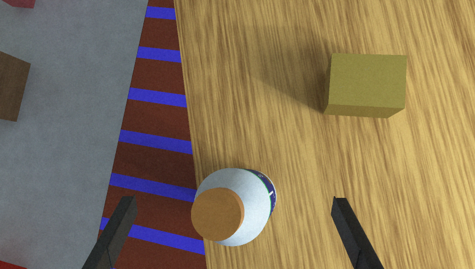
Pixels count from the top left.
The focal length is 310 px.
Compared with the fingertips, the bottle at (231, 208) sits off to the side by 0.2 cm to the left.
The in-plane displacement between the gripper axis and the block at (365, 85) amounts to 11.1 cm to the right and 3.6 cm up.
From the fingertips, the distance to the surface at (452, 133) comes to 24.1 cm.
The surface at (141, 154) is located 20.3 cm from the end effector's fingertips.
